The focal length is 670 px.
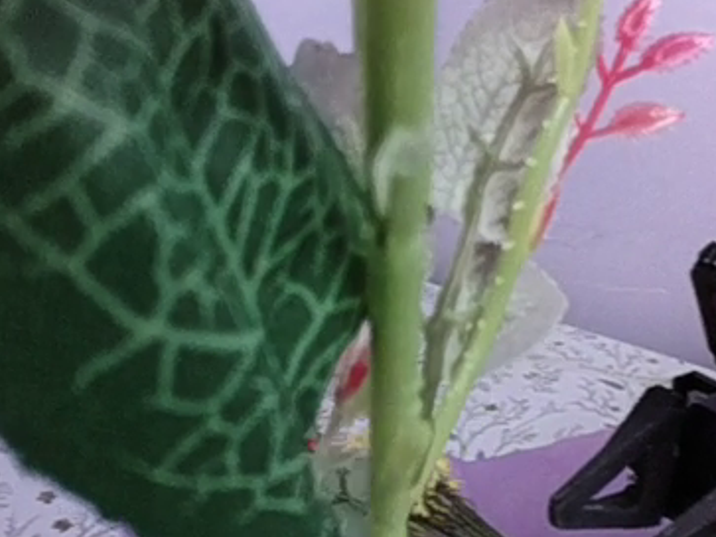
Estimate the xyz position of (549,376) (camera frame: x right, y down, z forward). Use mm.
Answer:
(205, 116, 695)

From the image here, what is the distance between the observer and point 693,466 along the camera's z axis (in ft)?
0.876

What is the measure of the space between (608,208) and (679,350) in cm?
20.4

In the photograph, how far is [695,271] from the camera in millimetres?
234

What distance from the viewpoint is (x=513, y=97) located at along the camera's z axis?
0.090 metres

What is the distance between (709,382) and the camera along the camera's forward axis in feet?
0.899

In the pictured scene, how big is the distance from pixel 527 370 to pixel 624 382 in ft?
0.351

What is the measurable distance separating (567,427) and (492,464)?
0.098m

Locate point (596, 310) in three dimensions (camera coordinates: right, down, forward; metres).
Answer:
(0.317, 0.057, 0.855)

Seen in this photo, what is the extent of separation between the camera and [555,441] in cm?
58.2

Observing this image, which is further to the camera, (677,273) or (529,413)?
(677,273)

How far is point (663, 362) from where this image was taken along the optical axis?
2.353 feet

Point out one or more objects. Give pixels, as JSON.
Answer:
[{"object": "large leaf", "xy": [113, 222]}]

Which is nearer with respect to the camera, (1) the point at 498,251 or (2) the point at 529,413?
(1) the point at 498,251

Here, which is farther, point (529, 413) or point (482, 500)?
point (529, 413)

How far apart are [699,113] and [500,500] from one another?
495 millimetres

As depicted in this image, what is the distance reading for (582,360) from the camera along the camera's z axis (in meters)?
0.725

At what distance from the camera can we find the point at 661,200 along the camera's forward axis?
2.477 feet
